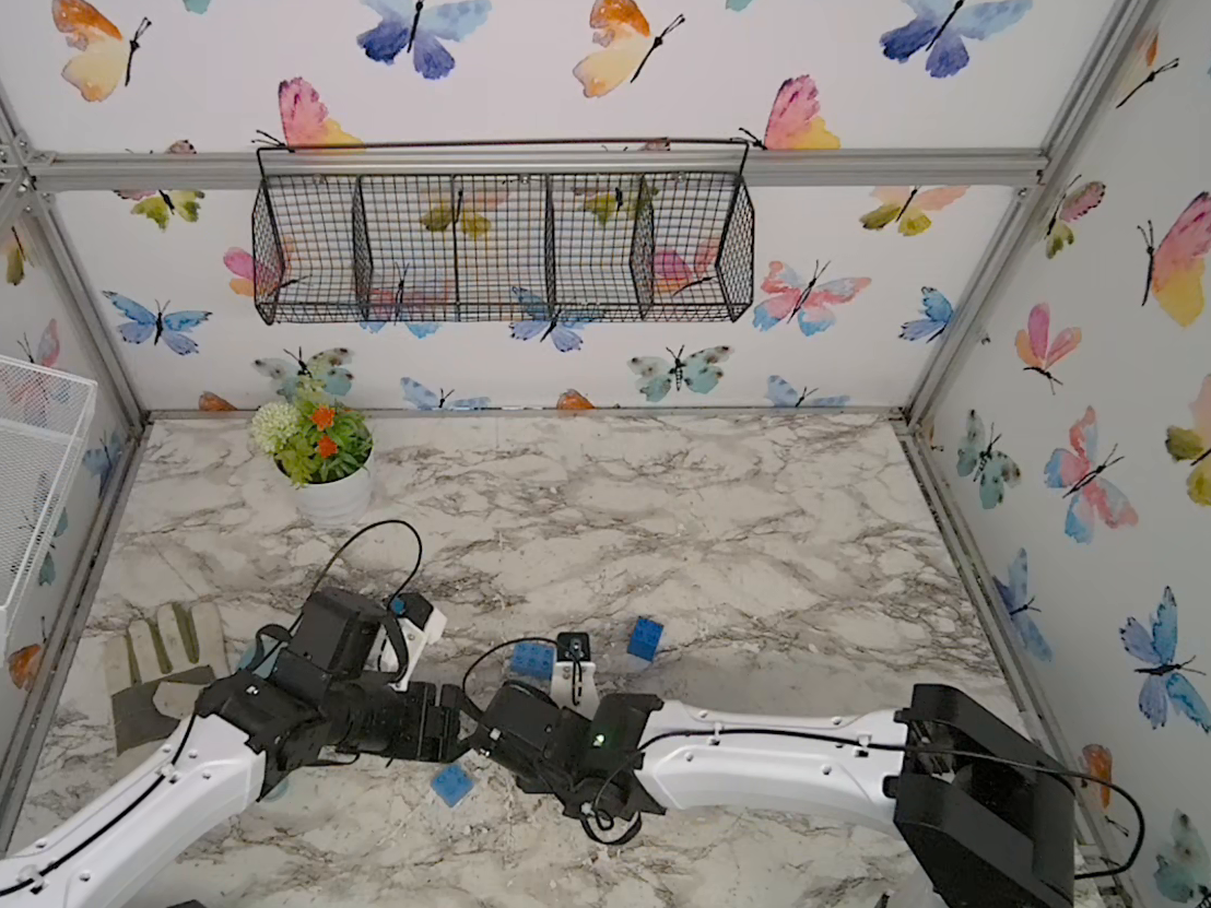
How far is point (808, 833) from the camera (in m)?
0.852
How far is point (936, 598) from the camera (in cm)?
102.9
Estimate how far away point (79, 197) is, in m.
0.992
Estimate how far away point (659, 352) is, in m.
1.193
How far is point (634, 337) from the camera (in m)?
1.180
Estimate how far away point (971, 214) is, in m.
1.018
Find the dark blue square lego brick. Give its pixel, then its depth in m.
(648, 636), 0.956 m
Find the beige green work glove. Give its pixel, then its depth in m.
(171, 659), 0.968 m
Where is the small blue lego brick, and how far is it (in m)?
(454, 781), 0.871 m
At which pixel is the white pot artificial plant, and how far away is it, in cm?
(326, 456), 99.0 cm
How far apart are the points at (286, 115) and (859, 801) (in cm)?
86.9
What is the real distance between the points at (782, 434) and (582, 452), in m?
0.300
